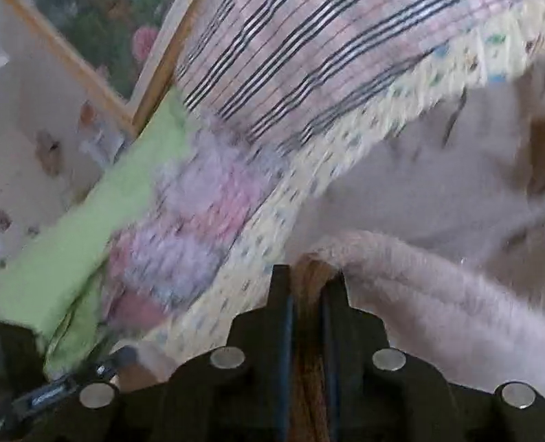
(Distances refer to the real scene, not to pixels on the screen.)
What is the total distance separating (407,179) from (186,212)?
1.760ft

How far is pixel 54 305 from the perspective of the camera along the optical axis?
745mm

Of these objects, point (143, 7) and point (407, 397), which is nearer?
point (407, 397)

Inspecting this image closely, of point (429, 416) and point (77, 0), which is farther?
point (77, 0)

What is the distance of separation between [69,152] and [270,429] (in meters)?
2.672

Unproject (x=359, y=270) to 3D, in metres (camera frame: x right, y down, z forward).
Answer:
(0.023, 0.013, 0.110)

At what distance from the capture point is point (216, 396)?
0.250ft

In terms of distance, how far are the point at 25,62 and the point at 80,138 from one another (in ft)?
1.787

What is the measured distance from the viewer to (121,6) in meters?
1.182

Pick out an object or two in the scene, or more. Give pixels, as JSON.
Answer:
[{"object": "fuzzy beige fabric", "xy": [480, 304]}]

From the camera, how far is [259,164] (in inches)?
36.47

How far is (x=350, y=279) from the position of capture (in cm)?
11.1

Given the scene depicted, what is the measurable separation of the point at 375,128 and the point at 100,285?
63.9 centimetres

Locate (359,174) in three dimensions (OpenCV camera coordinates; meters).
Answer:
(0.117, -0.062, 0.559)

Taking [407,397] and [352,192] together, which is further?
[352,192]

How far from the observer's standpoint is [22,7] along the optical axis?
1.494 metres

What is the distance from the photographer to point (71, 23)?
139.6cm

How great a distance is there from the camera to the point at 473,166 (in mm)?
364
